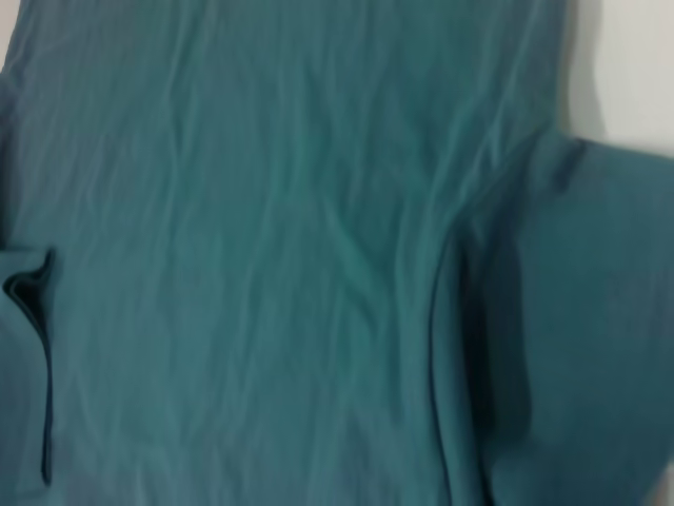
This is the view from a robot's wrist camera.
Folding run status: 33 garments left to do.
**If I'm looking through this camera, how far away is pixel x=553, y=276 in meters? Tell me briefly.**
Somewhere near 0.227 m.

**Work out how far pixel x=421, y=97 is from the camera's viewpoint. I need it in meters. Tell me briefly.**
0.281 m or so.

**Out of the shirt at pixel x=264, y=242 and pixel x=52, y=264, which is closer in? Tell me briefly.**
Looks like the shirt at pixel x=264, y=242.

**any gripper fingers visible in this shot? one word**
No

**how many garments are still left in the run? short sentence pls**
There are 33 garments left.

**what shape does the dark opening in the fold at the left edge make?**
It makes a small teardrop-like loop.

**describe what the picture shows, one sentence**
A close, slightly blurry view of a wrinkled teal garment with folded parts on both sides, lying on a pale surface.

